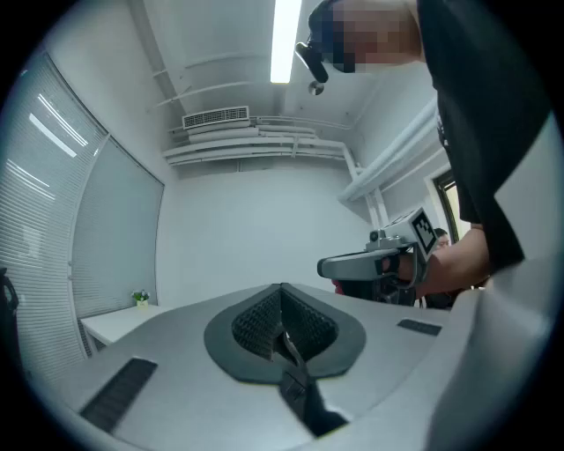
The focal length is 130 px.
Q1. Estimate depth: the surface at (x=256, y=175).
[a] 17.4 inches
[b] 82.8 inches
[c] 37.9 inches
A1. b

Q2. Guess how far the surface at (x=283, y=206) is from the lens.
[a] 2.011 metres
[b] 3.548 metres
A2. a

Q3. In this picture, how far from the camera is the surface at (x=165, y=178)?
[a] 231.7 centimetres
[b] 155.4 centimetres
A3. b

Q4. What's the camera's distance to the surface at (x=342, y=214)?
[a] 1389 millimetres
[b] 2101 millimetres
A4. b

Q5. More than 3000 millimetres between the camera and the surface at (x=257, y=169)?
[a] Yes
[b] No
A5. b

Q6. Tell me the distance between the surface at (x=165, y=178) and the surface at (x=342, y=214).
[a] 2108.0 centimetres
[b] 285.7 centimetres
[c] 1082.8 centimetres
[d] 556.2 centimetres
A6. b

